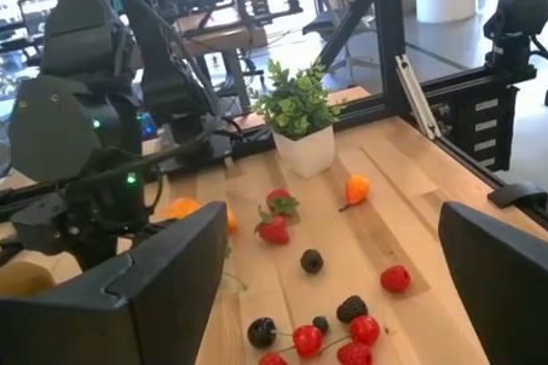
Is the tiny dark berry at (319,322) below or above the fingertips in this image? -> Below.
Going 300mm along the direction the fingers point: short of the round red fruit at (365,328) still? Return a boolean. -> False
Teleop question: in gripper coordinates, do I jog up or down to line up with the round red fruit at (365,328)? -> Down.
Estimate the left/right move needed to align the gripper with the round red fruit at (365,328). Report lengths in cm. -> Right 3.8cm.
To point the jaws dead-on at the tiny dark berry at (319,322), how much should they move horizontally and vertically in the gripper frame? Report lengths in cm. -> Right 0.2cm, down 19.8cm.
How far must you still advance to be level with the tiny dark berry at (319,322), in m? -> 0.170m.
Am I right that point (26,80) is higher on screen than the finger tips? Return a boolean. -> True.
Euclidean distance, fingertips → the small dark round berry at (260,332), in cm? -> 26.2cm.
